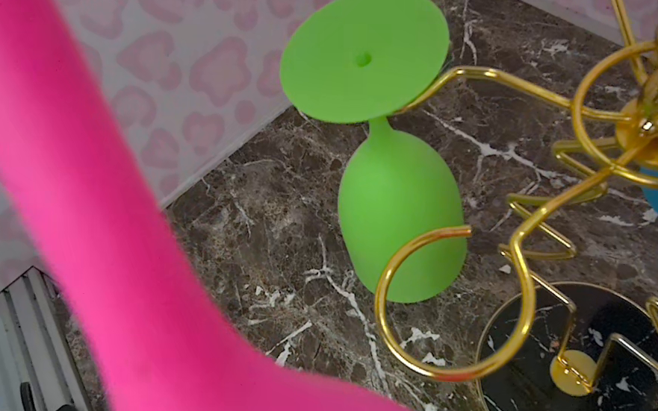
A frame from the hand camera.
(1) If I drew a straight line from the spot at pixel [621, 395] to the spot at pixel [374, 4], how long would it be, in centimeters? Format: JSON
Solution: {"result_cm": 33.1}
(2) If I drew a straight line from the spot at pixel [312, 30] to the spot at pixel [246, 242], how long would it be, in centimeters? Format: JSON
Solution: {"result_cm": 37.9}
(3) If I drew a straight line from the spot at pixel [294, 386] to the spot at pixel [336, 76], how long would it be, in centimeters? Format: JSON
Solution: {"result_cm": 17.6}
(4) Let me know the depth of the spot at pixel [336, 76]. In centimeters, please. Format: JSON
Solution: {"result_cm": 22.6}
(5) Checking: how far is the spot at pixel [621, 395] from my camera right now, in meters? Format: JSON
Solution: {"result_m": 0.372}
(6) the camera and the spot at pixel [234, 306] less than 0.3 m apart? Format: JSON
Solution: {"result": false}
